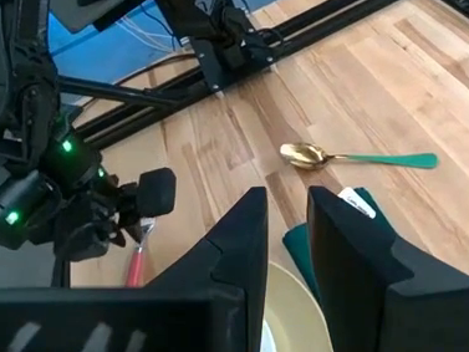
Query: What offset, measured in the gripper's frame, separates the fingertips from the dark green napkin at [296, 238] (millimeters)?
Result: right by 41, down by 234, forward by 320
